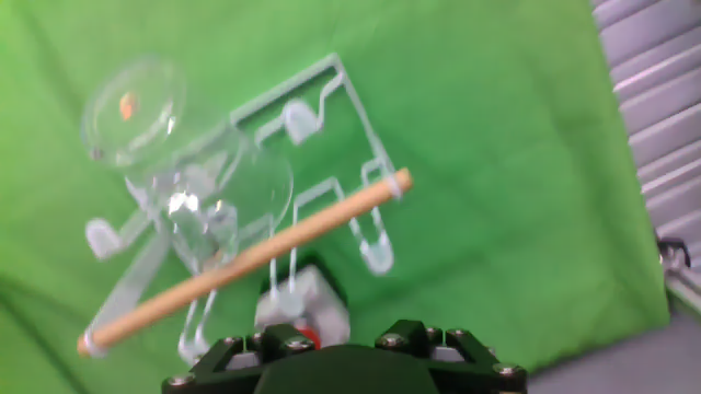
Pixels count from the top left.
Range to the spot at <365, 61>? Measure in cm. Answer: Approximately 35.3 centimeters.
